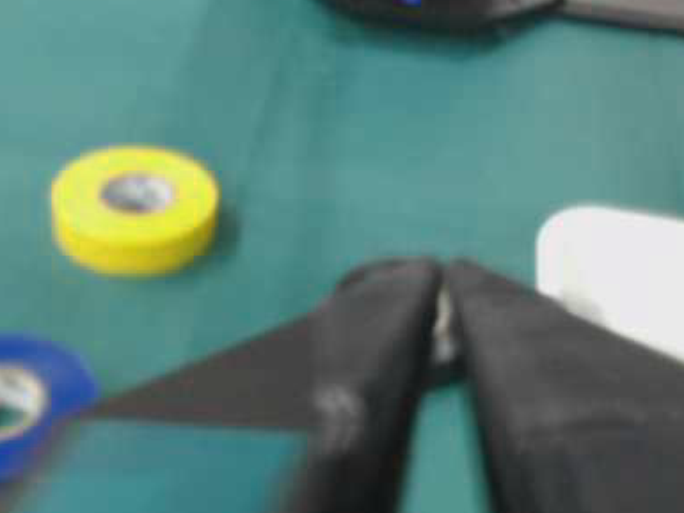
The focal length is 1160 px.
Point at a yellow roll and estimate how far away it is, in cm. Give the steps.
Pixel: (132, 208)
Edges: (52, 212), (215, 212)
Apparent span = 215 - 52 = 163 px
Actual span ≈ 7.2 cm
Depth = focal length * actual span / apparent span = 1160 * 7.2 / 163 = 51.2 cm
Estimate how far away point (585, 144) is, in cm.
68.2
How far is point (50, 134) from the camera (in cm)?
60.2
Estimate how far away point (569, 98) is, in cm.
72.3
